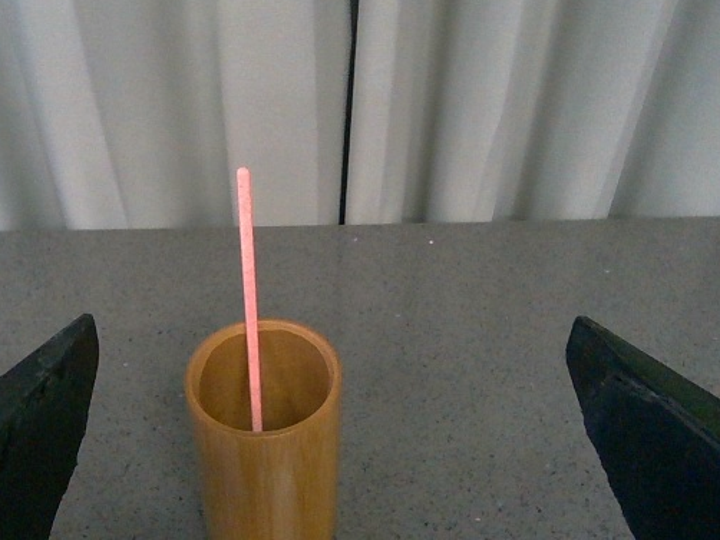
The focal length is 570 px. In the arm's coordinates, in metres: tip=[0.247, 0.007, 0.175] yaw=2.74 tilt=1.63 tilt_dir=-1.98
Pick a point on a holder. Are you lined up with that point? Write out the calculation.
Holder: pixel (263, 483)
Spot straight below the gripper: below the picture
Offset right in the picture ~ -0.019 m
Offset up in the picture ~ 0.103 m
Picture right, in the arm's axes = (cos(yaw), sin(yaw)) = (cos(2.74), sin(2.74)) = (-0.920, 0.391)
Picture up, in the arm's axes = (-sin(yaw), cos(yaw)) = (-0.391, -0.920)
Move = offset right * picture right + offset up * picture up = -0.019 * (-0.920, 0.391) + 0.103 * (-0.391, -0.920) = (-0.023, -0.102) m
Goal = tip + move = (0.247, 0.007) + (-0.023, -0.102) = (0.224, -0.095) m
Distance to move = sqrt((-0.023)**2 + (-0.102)**2) = 0.105 m
Lined up (within 0.02 m)? 0.105 >= 0.02, so no
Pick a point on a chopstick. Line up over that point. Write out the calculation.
Chopstick: pixel (248, 297)
Spot straight below the gripper: below the picture
Offset right in the picture ~ -0.026 m
Offset up in the picture ~ 0.176 m
Picture right, in the arm's axes = (cos(yaw), sin(yaw)) = (cos(2.74), sin(2.74)) = (-0.920, 0.391)
Picture up, in the arm's axes = (-sin(yaw), cos(yaw)) = (-0.391, -0.920)
Move = offset right * picture right + offset up * picture up = -0.026 * (-0.920, 0.391) + 0.176 * (-0.391, -0.920) = (-0.045, -0.172) m
Goal = tip + move = (0.247, 0.007) + (-0.045, -0.172) = (0.202, -0.165) m
Distance to move = sqrt((-0.045)**2 + (-0.172)**2) = 0.178 m
Lined up before moving (within 0.02 m)? 0.178 >= 0.02, so no
